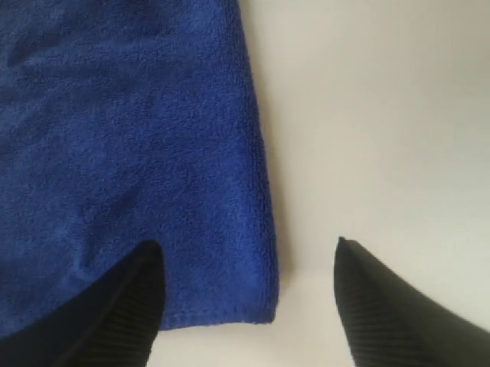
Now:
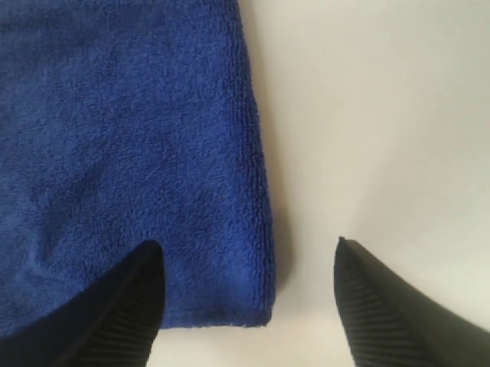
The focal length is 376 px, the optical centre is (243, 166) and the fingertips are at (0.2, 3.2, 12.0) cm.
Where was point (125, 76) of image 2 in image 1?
[158, 116]
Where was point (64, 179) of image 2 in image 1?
[106, 198]
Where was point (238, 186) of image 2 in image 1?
[248, 207]
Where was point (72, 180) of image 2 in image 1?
[113, 199]
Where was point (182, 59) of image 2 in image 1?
[205, 104]
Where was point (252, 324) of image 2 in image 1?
[260, 321]
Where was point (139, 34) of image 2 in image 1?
[171, 84]
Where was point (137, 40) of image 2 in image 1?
[169, 88]
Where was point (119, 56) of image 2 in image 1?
[154, 101]
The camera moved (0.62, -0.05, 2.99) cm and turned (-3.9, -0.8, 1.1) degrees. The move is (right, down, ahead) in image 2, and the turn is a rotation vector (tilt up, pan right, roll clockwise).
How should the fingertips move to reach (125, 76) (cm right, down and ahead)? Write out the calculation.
In image 1: (158, 116)
Lens distortion: small
Without the rotation = (158, 116) rotated by (3.9, 0.8, -1.1) degrees = (161, 91)
Shift in x = 161 - 125 = 36 px
Pixels from centre = 161 - 243 = -82 px
Depth = (focal length × move right - pixels from centre × move ahead) / shift = (376 × 0.62 - (-82) × 2.99) / 36 = (233.12 - (-245.18)) / 36 = 478.3 / 36 = 13.3 cm
Right of the camera = (x - centre x) × depth / focal length = (125 - 243) × 13.3 / 376 = -4.2 cm
Down from the camera = (y - centre y) × depth / focal length = (76 - 166) × 13.3 / 376 = -3.2 cm
Offset = (right, down, depth) - fingertips = (-4.2, -3.2, 13.3) - (0.2, 3.2, 12.0) = (-4.4, -6.4, 1.3) cm
If I closed now, would that point be between the fingertips? no
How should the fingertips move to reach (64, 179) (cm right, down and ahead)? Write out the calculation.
In image 1: (106, 198)
Lens distortion: small
Without the rotation = (106, 198) rotated by (3.9, 0.8, -1.1) degrees = (113, 175)
Shift in x = 113 - 64 = 49 px
Pixels from centre = 113 - 243 = -130 px
Depth = (focal length × move right - pixels from centre × move ahead) / shift = (376 × 0.62 - (-130) × 2.99) / 49 = (233.12 - (-388.7)) / 49 = 621.82 / 49 = 12.7 cm
Right of the camera = (x - centre x) × depth / focal length = (64 - 243) × 12.7 / 376 = -6.0 cm
Down from the camera = (y - centre y) × depth / focal length = (179 - 166) × 12.7 / 376 = 0.4 cm
Offset = (right, down, depth) - fingertips = (-6.0, 0.4, 12.7) - (0.2, 3.2, 12.0) = (-6.2, -2.8, 0.7) cm
If I closed now, would that point be between the fingertips? no
